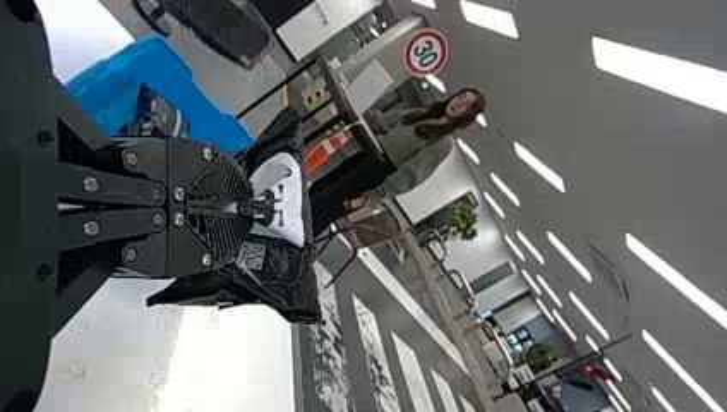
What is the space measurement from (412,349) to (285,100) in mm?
3402

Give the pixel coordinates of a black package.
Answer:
(280, 278)

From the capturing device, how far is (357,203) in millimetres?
2098

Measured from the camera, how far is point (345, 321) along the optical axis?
283.7 cm

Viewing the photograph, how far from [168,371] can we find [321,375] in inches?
75.66

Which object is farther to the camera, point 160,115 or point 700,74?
point 700,74

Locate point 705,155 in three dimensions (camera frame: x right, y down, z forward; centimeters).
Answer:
(229.9, -33.6, 252.0)

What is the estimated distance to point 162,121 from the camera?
1.582 feet

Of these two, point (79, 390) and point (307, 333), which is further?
point (307, 333)

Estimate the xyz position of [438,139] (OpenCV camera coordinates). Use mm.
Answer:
(411, -383, 2208)

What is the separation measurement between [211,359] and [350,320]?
2652 mm

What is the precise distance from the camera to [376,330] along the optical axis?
3323 mm

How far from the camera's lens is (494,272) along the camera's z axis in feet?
23.161

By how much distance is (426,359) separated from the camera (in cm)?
425.8

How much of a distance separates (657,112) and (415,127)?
1917mm

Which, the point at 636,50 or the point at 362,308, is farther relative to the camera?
the point at 362,308

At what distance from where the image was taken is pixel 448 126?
219.7 centimetres

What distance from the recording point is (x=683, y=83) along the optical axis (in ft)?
7.172
